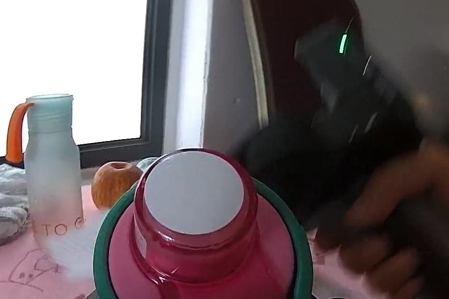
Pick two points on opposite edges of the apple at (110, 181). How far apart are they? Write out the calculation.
Actual span ≈ 7.2 cm
Edges: (92, 200), (130, 162)
Apparent span = √((130 - 92)² + (200 - 162)²) = 54 px
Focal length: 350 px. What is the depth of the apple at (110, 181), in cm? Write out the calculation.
Depth = focal length × actual span / apparent span = 350 × 7.2 / 54 = 46.7 cm
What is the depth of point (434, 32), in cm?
111.3
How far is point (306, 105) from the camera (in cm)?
64.0
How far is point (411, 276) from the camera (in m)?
0.149
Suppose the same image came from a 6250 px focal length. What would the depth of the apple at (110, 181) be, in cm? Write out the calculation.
Depth = focal length × actual span / apparent span = 6250 × 7.2 / 54 = 833.3 cm
